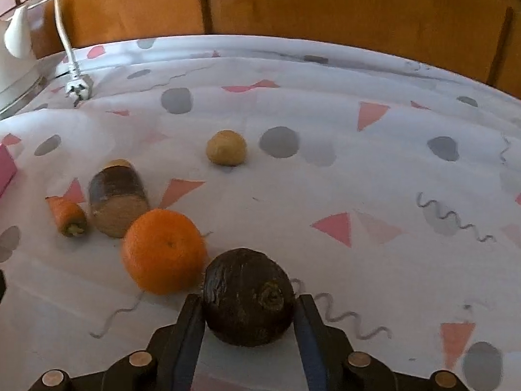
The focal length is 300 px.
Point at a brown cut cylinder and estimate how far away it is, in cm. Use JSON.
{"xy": [118, 199], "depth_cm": 14.9}
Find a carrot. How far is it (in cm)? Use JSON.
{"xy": [68, 216], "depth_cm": 15.5}
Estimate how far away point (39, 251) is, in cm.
15.8
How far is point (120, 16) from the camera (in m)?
0.330
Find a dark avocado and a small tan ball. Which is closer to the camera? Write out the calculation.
Dark avocado: pixel (249, 297), depth ≈ 11.1 cm
Small tan ball: pixel (226, 147), depth ≈ 19.3 cm
Comparison: 11.1 < 19.3
Closer to the camera: dark avocado
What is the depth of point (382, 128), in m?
0.209
